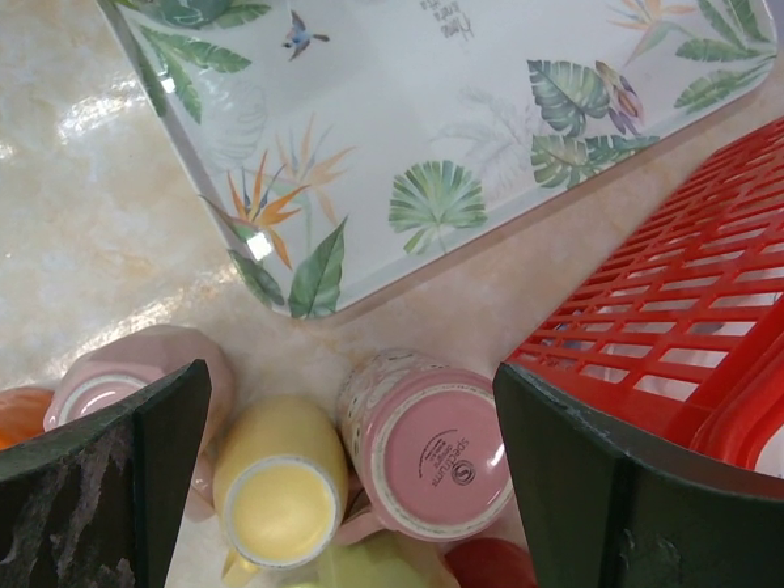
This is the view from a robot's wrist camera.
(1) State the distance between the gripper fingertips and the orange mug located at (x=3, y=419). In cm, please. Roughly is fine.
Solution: 22 centimeters
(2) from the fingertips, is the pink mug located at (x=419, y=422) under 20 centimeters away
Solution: yes
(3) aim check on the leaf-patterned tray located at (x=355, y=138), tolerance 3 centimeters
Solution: no
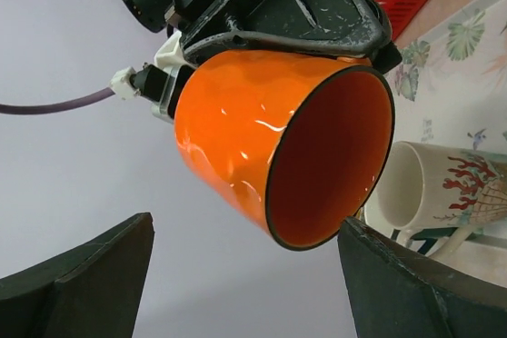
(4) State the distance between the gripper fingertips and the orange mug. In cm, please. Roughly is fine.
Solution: 4 centimeters
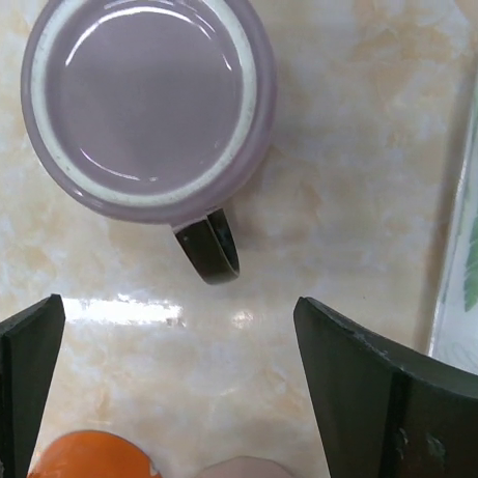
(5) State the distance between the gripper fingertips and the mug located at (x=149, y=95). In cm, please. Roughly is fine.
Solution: 7 centimeters
